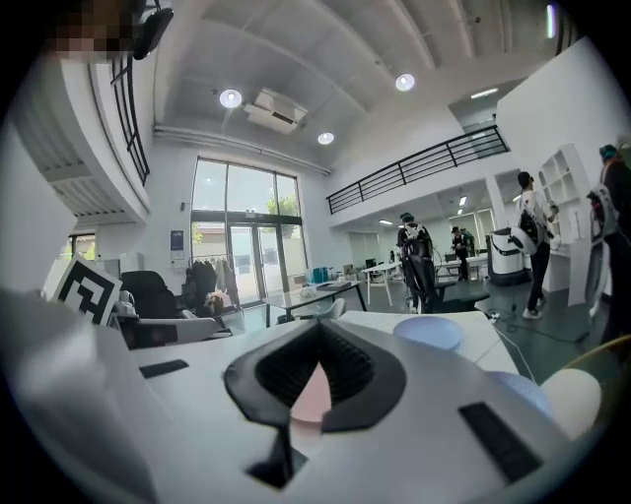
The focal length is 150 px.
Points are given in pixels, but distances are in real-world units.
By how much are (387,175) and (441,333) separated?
192.55 inches

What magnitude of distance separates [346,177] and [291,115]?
297.9 cm

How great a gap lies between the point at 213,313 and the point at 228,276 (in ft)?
3.058

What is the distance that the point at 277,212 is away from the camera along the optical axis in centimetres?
480.2

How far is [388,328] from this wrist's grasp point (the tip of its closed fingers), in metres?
0.614

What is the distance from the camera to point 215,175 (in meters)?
3.533

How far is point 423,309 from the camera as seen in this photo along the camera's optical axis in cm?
102.5

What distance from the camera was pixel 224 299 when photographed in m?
3.106

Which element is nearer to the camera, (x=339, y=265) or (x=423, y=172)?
(x=423, y=172)

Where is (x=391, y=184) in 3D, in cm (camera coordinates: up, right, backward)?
(197.7, 217.6, -410.0)

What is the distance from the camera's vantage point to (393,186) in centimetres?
409.5

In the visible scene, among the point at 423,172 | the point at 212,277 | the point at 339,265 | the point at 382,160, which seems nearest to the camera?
the point at 212,277

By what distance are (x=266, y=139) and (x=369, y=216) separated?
4.443m

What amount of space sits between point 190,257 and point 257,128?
4.578 meters

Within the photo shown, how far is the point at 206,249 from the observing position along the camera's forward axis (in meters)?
3.244

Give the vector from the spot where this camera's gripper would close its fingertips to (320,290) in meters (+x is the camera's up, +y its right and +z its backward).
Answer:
(-0.430, 0.009, -1.563)

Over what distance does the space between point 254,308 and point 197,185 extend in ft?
12.283

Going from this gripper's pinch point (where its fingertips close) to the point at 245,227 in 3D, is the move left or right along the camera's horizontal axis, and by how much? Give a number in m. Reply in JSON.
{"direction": "left", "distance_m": 2.190}

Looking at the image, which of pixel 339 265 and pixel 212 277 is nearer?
pixel 212 277

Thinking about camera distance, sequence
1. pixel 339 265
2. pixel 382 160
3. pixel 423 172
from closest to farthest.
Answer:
pixel 423 172 < pixel 382 160 < pixel 339 265

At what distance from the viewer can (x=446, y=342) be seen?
0.358m

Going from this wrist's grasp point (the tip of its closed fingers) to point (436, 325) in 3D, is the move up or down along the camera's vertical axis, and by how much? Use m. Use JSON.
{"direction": "down", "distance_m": 0.244}

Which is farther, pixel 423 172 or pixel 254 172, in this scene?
pixel 254 172

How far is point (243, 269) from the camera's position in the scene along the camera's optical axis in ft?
12.559

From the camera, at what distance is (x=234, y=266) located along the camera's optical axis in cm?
367.2

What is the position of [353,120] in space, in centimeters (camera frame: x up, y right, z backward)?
(475.2, 120.3, -441.8)

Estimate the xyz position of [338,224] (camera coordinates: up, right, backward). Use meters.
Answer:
(0.934, 0.693, -5.689)
